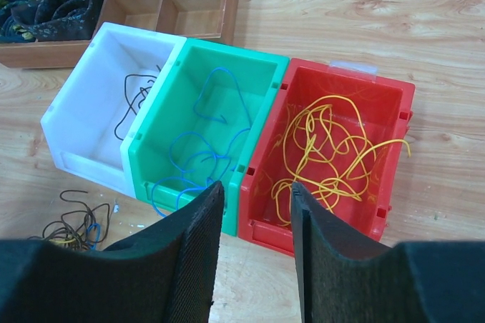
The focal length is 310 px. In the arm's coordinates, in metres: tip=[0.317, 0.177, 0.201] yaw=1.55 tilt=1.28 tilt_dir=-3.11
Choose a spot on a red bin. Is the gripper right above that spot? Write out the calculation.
Red bin: pixel (399, 116)
Going straight down, the gripper lands at: (294, 239)
Gap right in the picture ≈ 0.101 m
Gap up in the picture ≈ 0.091 m
Picture right, in the arm's axes = (cos(yaw), sin(yaw)) = (cos(1.55), sin(1.55)) = (0.021, 1.000)
Picture up, in the arm's axes = (-sin(yaw), cos(yaw)) = (-1.000, 0.021)
Move = gap right × picture right + gap up × picture up = 0.101 × (0.021, 1.000) + 0.091 × (-1.000, 0.021) = (-0.089, 0.103) m
Target = tip + move = (0.317, 0.177) + (-0.089, 0.103) = (0.228, 0.280) m
Length of the move = √((-0.089)² + 0.103²) = 0.136 m
Lined up (within 0.02 m)? 0.136 ≥ 0.02, so no
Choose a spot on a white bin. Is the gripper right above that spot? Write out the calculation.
White bin: pixel (78, 116)
Going straight down, the gripper lands at: (294, 239)
Gap right in the picture ≈ -0.249 m
Gap up in the picture ≈ 0.138 m
Picture right, in the arm's axes = (cos(yaw), sin(yaw)) = (cos(1.55), sin(1.55)) = (0.021, 1.000)
Picture up, in the arm's axes = (-sin(yaw), cos(yaw)) = (-1.000, 0.021)
Move = gap right × picture right + gap up × picture up = -0.249 × (0.021, 1.000) + 0.138 × (-1.000, 0.021) = (-0.143, -0.246) m
Target = tip + move = (0.317, 0.177) + (-0.143, -0.246) = (0.174, -0.069) m
Length of the move = √((-0.143)² + (-0.246)²) = 0.285 m
Lined up (within 0.02 m)? 0.285 ≥ 0.02, so no
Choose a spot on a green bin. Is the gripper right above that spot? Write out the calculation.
Green bin: pixel (242, 51)
Going straight down, the gripper lands at: (294, 239)
Gap right in the picture ≈ -0.042 m
Gap up in the picture ≈ 0.179 m
Picture right, in the arm's axes = (cos(yaw), sin(yaw)) = (cos(1.55), sin(1.55)) = (0.021, 1.000)
Picture up, in the arm's axes = (-sin(yaw), cos(yaw)) = (-1.000, 0.021)
Move = gap right × picture right + gap up × picture up = -0.042 × (0.021, 1.000) + 0.179 × (-1.000, 0.021) = (-0.180, -0.038) m
Target = tip + move = (0.317, 0.177) + (-0.180, -0.038) = (0.137, 0.139) m
Length of the move = √((-0.180)² + (-0.038)²) = 0.184 m
Lined up (within 0.02 m)? 0.184 ≥ 0.02, so no
